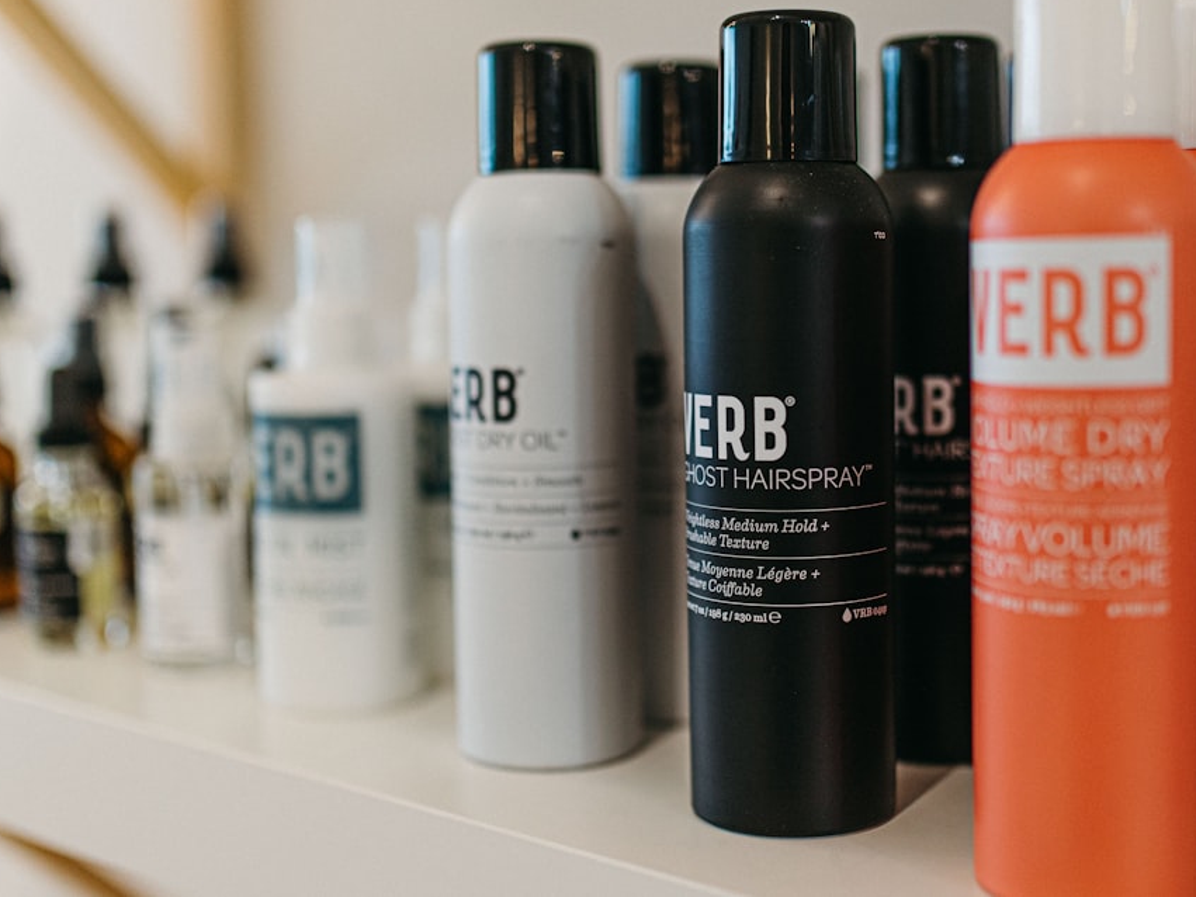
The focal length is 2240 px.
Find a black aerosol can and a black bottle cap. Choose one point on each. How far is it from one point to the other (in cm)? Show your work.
Black aerosol can: at (791, 444), depth: about 59.8 cm
Black bottle cap: at (789, 87), depth: about 60.2 cm
Difference across the image: about 9.6 cm
Depth difference = 60.2 - 59.8 = 0.4 cm
Distance = sqrt(difference across the image^2 + depth difference^2) = sqrt(9.6^2 + 0.4^2) = 9.6 cm
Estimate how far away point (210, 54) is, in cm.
99.5
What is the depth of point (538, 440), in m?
0.667
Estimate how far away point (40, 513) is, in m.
0.840
